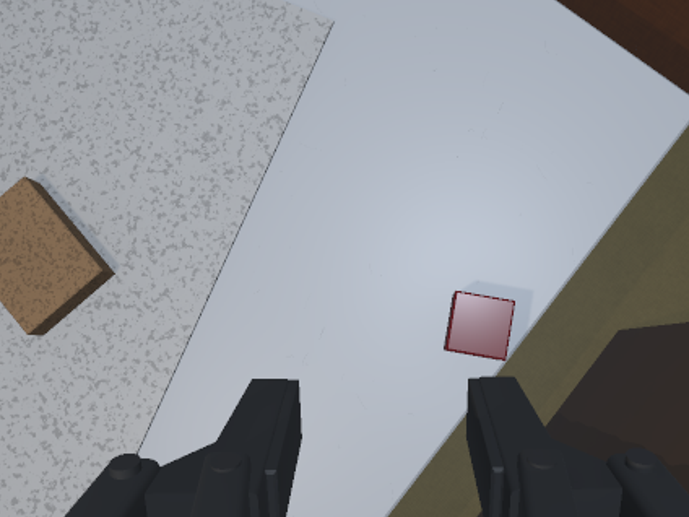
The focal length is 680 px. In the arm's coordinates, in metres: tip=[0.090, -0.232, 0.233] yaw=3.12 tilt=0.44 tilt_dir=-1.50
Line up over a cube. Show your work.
Cube: pixel (480, 325)
Spot straight below the gripper: (406, 369)
Error right in the image ≈ 0.046 m
Error up in the image ≈ 0.026 m
Image right, in the arm's axes = (cos(yaw), sin(yaw)) = (cos(3.12), sin(3.12)) = (-1.000, 0.022)
Image up, in the arm's axes = (-sin(yaw), cos(yaw)) = (-0.022, -1.000)
Move = error right · image right + error up · image up = 0.046 · (-1.000, 0.022) + 0.026 · (-0.022, -1.000) = (-0.047, -0.025) m
New position = tip + move = (0.090, -0.232) + (-0.047, -0.025) = (0.043, -0.257) m
Length of the move = √((-0.047)² + (-0.025)²) = 0.053 m
Lined up before the move (within 0.02 m)? 0.053 ≥ 0.02, so no
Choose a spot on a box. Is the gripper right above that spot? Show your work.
Box: pixel (33, 257)
Spot straight below the gripper: (406, 369)
Error right in the image ≈ -0.243 m
Error up in the image ≈ 0.076 m
Image right, in the arm's axes = (cos(yaw), sin(yaw)) = (cos(3.12), sin(3.12)) = (-1.000, 0.022)
Image up, in the arm's axes = (-sin(yaw), cos(yaw)) = (-0.022, -1.000)
Move = error right · image right + error up · image up = -0.243 · (-1.000, 0.022) + 0.076 · (-0.022, -1.000) = (0.241, -0.081) m
New position = tip + move = (0.090, -0.232) + (0.241, -0.081) = (0.331, -0.313) m
Length of the move = √(0.241² + (-0.081)²) = 0.254 m
Lined up (within 0.02 m)? 0.254 ≥ 0.02, so no
